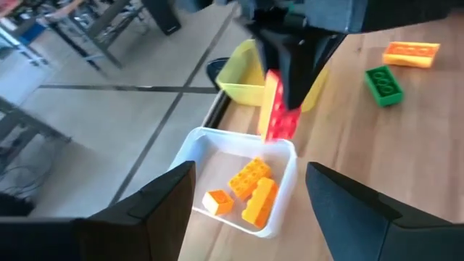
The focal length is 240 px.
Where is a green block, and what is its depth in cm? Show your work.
Position in the image: (382, 83)
Edge pixels: (372, 92), (395, 80)
Apparent size = √((395 - 372)² + (92 - 80)²) = 26 px
Actual size ≈ 4.1 cm
Depth = focal length × actual size / apparent size = 240 × 4.1 / 26 = 37.8 cm
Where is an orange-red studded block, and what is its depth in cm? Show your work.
Position in the image: (257, 212)
Edge pixels: (251, 223), (273, 180)
Apparent size = √((273 - 251)² + (223 - 180)²) = 48 px
Actual size ≈ 6.3 cm
Depth = focal length × actual size / apparent size = 240 × 6.3 / 48 = 31.5 cm
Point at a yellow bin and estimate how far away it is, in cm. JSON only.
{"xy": [241, 77], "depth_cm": 51.1}
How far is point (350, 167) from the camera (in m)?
0.326
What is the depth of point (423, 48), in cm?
36.0
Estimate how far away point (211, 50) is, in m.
2.435
